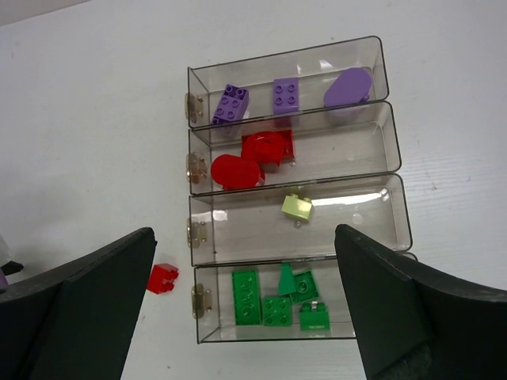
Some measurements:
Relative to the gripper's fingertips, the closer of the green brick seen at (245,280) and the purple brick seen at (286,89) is the green brick.
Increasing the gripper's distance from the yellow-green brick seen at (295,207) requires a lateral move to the left.
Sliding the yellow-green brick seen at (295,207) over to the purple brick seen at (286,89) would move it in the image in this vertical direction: up.
